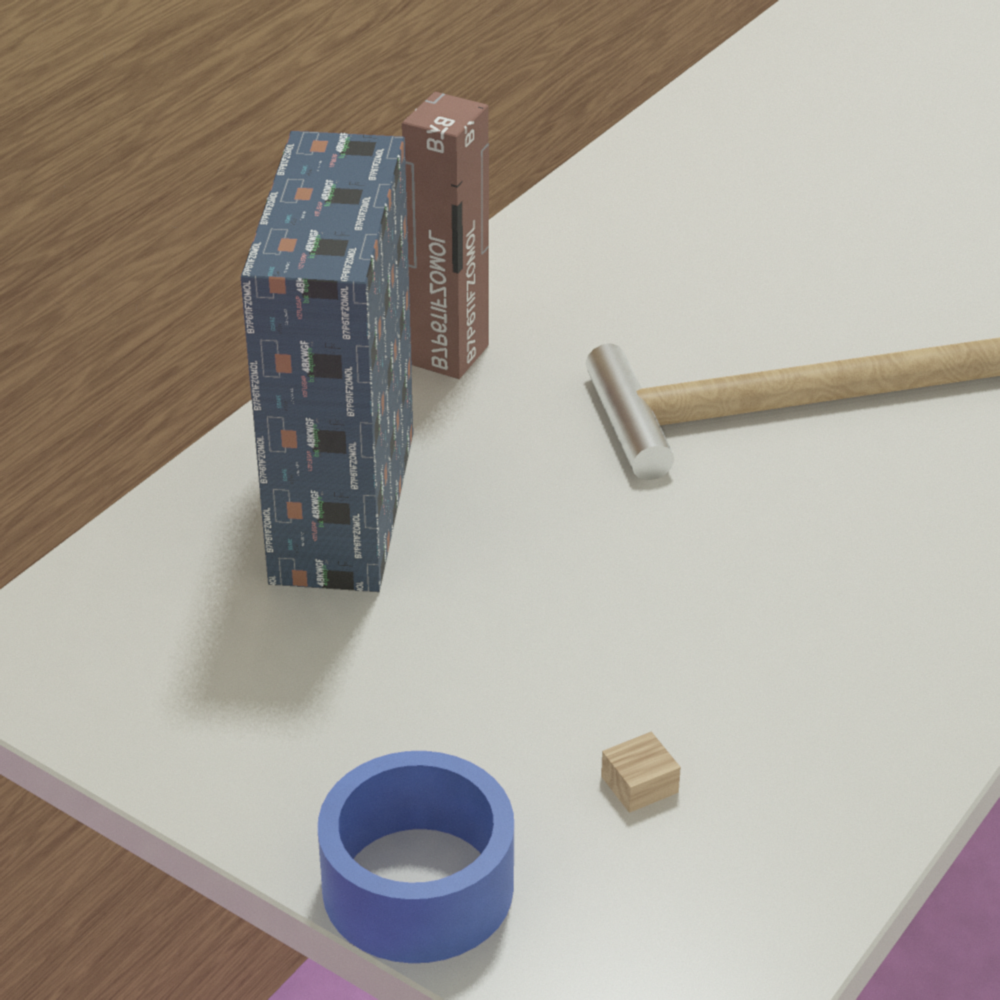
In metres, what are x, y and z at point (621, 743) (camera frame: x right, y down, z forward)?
(0.064, 0.128, 1.133)

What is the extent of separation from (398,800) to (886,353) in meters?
0.492

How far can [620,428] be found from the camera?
134.2 centimetres

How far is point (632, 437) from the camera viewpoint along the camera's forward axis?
132.8cm

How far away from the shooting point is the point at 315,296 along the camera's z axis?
1.122 metres

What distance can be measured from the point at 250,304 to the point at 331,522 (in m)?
0.151

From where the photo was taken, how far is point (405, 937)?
1.034 m

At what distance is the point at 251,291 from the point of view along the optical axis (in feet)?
3.689

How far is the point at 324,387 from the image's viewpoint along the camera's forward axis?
3.805 ft

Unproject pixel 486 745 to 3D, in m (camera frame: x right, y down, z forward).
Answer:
(-0.007, 0.132, 1.158)

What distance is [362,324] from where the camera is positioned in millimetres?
1131

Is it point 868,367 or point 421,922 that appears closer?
point 421,922

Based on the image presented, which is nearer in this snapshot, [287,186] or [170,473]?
[287,186]

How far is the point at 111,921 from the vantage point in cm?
188.4

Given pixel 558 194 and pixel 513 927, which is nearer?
pixel 513 927

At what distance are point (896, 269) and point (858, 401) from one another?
160mm

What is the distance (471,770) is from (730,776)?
0.150 m
